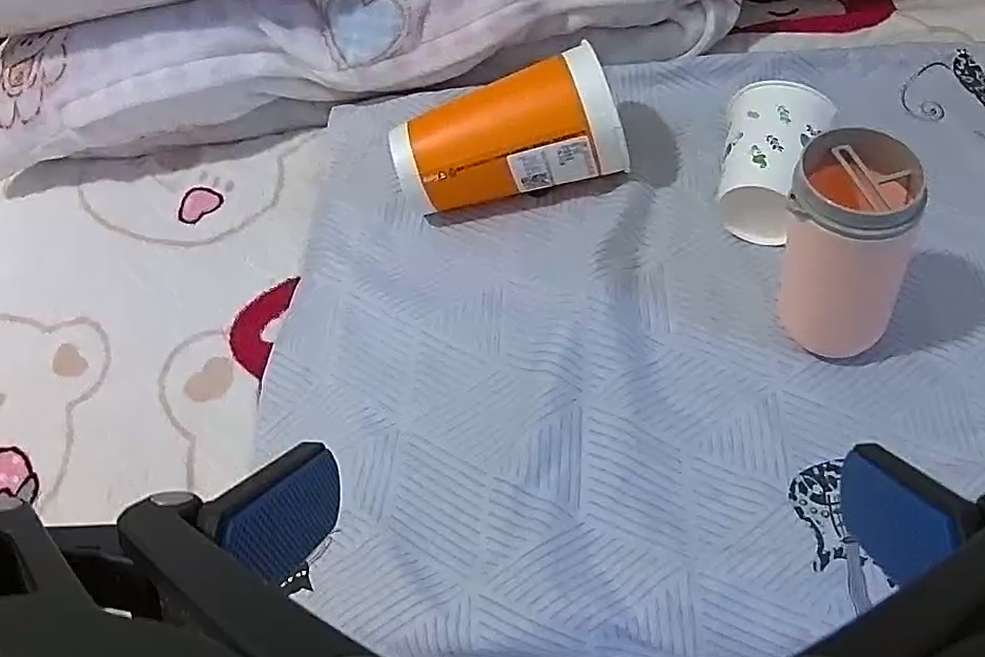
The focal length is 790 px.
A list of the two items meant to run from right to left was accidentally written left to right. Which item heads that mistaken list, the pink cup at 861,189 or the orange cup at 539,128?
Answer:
the orange cup
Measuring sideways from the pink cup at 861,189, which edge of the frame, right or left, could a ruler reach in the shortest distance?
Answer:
right
